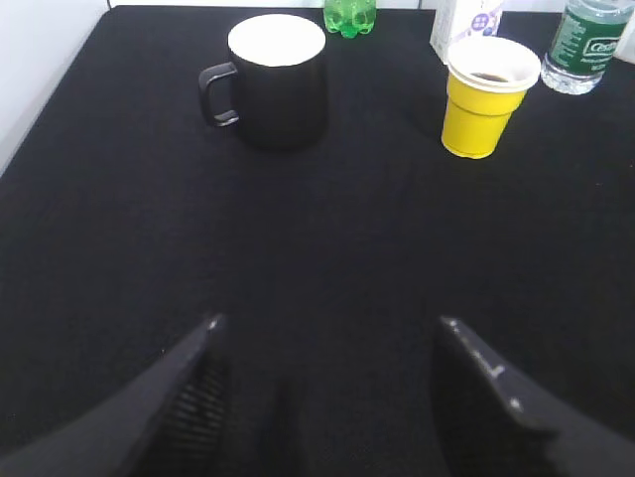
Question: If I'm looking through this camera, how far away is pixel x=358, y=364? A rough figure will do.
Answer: 30 cm.

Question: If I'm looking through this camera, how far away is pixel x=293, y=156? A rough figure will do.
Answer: 43 cm.

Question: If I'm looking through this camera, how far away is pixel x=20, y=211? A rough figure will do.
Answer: 39 cm.

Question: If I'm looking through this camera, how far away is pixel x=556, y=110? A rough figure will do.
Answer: 49 cm.

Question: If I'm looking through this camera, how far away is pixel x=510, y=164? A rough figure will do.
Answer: 43 cm.

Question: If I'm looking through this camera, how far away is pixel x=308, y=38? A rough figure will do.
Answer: 41 cm.

